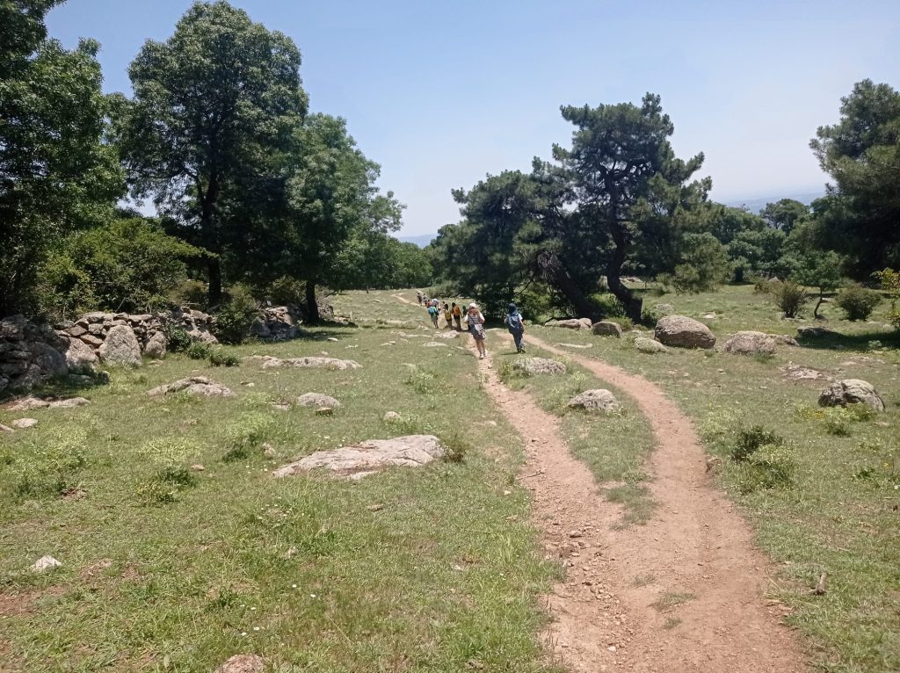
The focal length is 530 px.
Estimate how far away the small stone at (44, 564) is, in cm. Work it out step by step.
Endpoints: (32, 569), (60, 561)
True size ≈ 36.7 cm
Apparent size = sqrt((60 - 32)^2 + (569 - 561)^2) = 29 px
Depth = focal length * true size / apparent size = 530 * 36.7 / 29 = 670.7 cm
